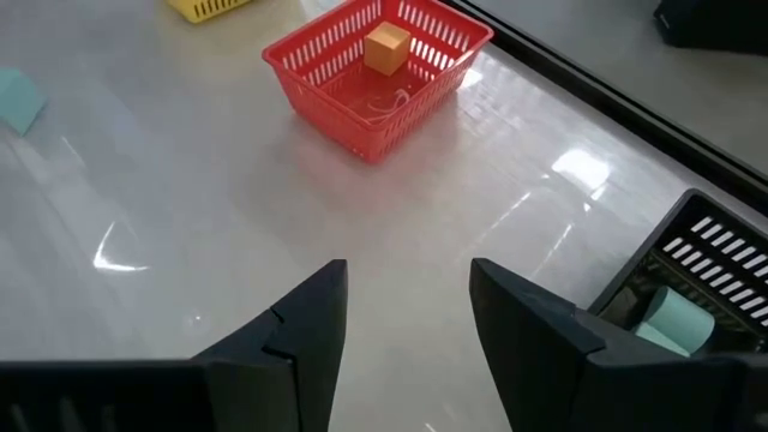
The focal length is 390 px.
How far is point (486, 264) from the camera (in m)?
0.103
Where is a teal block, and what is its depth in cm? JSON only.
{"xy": [22, 101], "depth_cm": 31.8}
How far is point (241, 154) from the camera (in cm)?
30.3
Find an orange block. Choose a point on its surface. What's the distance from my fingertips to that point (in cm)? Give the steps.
Where the fingertips would meet: pixel (420, 281), depth ≈ 10.9 cm
Orange block: pixel (388, 41), depth ≈ 33.4 cm
Forward = object depth − fingertip depth = 33.4 − 10.9 = 22.5 cm
Right of the fingertips ≈ -0.5 cm
Down from the fingertips ≈ -16.8 cm
Distance = √(forward² + right² + down²) = √(22.5² + (-0.5)² + (-16.8)²) = 28.1 cm
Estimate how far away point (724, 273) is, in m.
0.252
